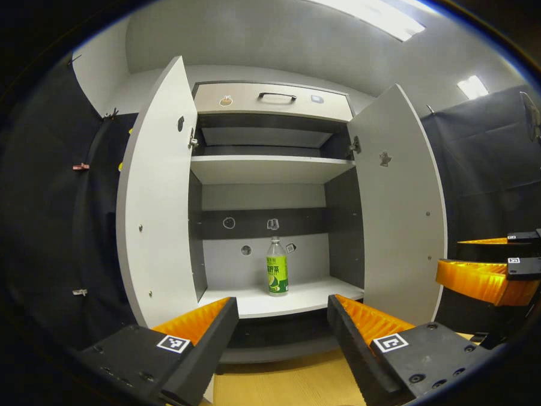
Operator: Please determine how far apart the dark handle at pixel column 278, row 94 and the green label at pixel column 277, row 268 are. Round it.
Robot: about 62 cm
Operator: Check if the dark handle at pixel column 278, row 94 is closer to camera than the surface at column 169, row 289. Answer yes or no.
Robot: no
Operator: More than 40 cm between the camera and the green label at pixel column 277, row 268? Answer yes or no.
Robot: yes
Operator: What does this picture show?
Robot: A wide-angle view from a gripper with orange-lined fingers facing an open white and grey cabinet with a green-labelled bottle on a shelf.
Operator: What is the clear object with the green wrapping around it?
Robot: It is a plastic bottle.
